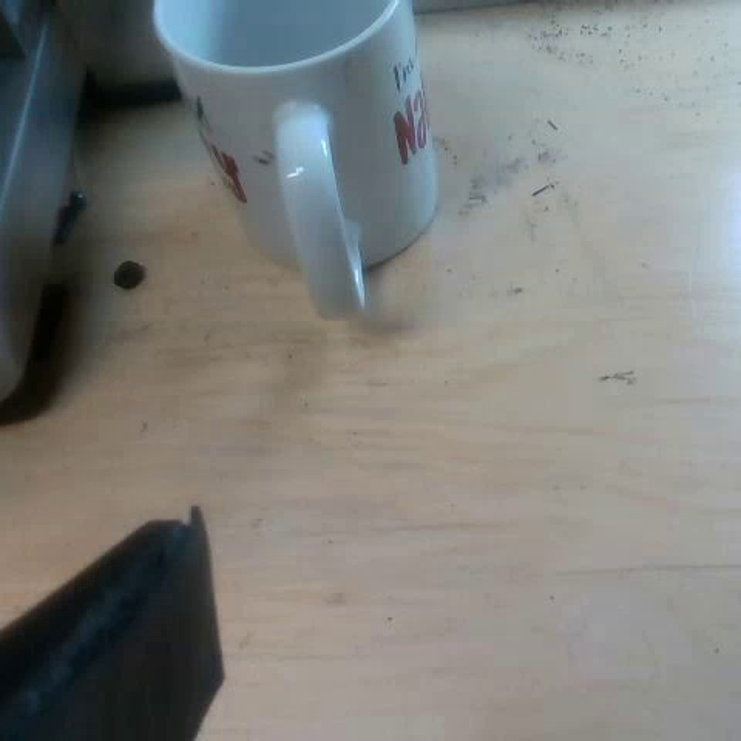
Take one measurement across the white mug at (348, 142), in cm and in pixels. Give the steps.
Actual size: about 7.6 cm
Opposite edges: (215, 163), (428, 131)
Size in pixels = sqrt((428 - 215)^2 + (163 - 131)^2) = 215 px
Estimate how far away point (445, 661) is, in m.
0.276
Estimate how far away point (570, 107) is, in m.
0.401
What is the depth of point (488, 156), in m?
0.389
